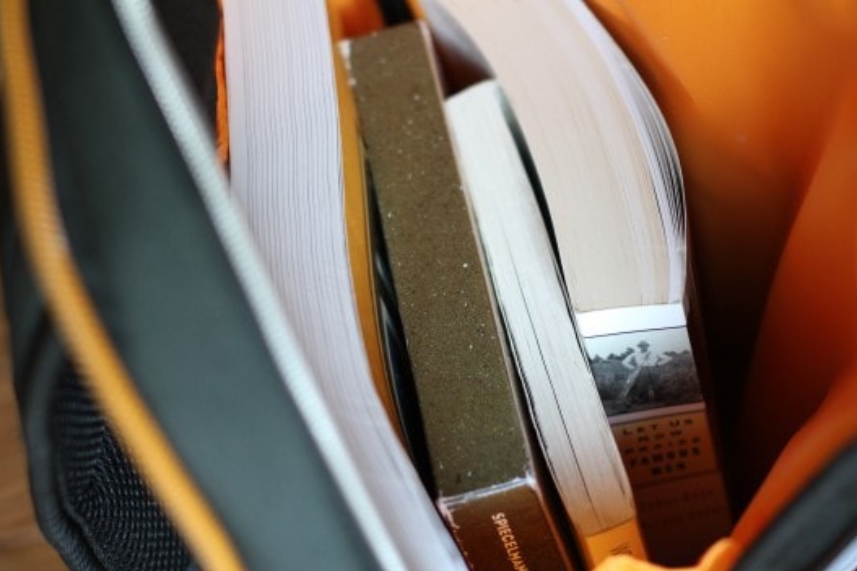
In this image, the depth of the book spine with image at (x=659, y=423) is roughly 52.2 cm.
The vector from the book spine with image at (x=659, y=423) to the book at (x=543, y=327) has a length of 4.8 cm.
The real-world distance between the spot at pixel (x=670, y=212) and the spot at pixel (x=669, y=21) is approximately 6.0 cm.
The spot at pixel (x=223, y=33) lies at a distance from the spot at pixel (x=503, y=537) of about 18.2 cm.
The camera is separated from the book at (x=543, y=327) by 51.2 cm.
The camera sees the spot at pixel (x=670, y=212) at a depth of 52.7 cm.
In camera coordinates, the spot at pixel (x=223, y=33) has a depth of 52.9 cm.
